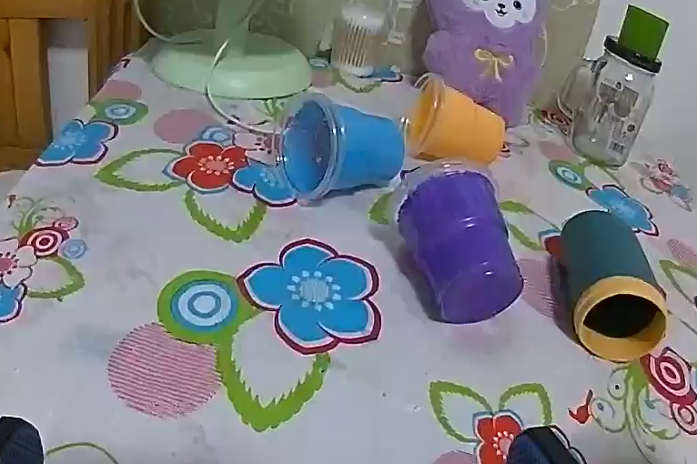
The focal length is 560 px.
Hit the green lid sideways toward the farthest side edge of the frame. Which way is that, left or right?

Left

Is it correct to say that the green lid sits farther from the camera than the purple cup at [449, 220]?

Yes

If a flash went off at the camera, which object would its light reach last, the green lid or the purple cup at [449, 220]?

The green lid

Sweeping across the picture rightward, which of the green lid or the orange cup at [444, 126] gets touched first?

The orange cup

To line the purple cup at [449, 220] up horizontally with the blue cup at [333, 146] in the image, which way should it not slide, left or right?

Right

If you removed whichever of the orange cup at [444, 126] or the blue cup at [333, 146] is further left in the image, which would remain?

The orange cup

